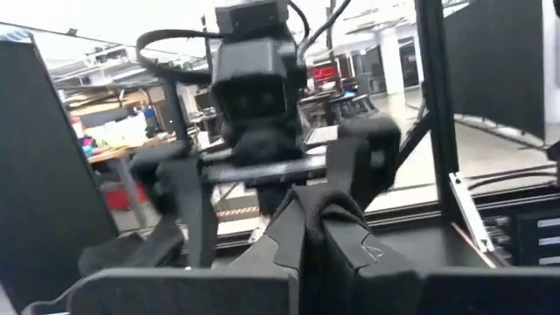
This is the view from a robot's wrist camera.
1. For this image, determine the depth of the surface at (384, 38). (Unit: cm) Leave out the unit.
421.9
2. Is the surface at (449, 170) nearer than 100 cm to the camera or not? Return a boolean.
True
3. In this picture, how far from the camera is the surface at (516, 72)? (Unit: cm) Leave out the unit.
299.9
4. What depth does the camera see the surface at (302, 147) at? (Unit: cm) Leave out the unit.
20.8
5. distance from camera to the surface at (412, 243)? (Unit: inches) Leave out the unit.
21.4
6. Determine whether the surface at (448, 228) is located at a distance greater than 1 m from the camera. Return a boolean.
False
